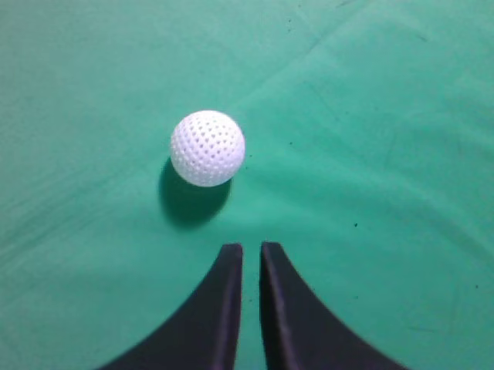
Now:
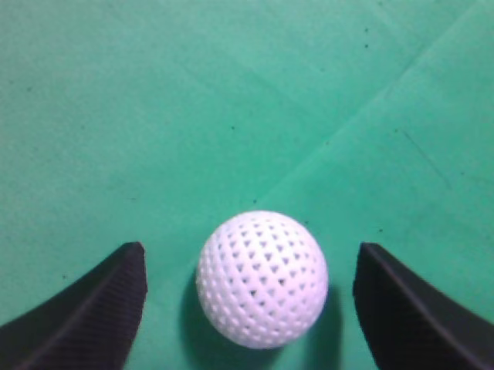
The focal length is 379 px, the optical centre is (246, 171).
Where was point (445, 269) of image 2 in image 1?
[332, 172]
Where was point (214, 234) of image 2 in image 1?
[181, 117]
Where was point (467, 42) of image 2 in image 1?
[355, 33]
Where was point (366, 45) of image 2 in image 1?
[289, 30]
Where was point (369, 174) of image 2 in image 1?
[286, 108]
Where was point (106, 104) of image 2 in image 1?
[127, 51]
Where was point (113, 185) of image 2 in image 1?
[126, 98]
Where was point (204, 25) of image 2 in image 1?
[189, 10]
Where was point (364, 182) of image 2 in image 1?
[282, 112]
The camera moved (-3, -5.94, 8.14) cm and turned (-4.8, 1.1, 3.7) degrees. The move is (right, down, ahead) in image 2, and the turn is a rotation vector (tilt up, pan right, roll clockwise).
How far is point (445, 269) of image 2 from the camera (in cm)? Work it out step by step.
Match in image 1: (332, 172)
Lens distortion: small
Without the rotation = (332, 172) rotated by (4.8, -1.1, -3.7) degrees = (324, 135)
Parallax in y = 135 − 269 = -134 px
Pixels from centre = 135 − 171 = -36 px
Depth = (focal length × move down − pixels from centre × move ahead) / parallax = (379 × (-5.94) − (-36) × 8.14) / (-134) = (-2251.26 − (-293.04)) / (-134) = -1958.22 / (-134) = 14.6 cm
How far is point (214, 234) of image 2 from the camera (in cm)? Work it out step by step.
Match in image 1: (181, 117)
Lens distortion: small
Without the rotation = (181, 117) rotated by (4.8, -1.1, -3.7) degrees = (168, 89)
Parallax in y = 89 − 234 = -145 px
Pixels from centre = 89 − 171 = -82 px
Depth = (focal length × move down − pixels from centre × move ahead) / parallax = (379 × (-5.94) − (-82) × 8.14) / (-145) = (-2251.26 − (-667.48)) / (-145) = -1583.78 / (-145) = 10.9 cm
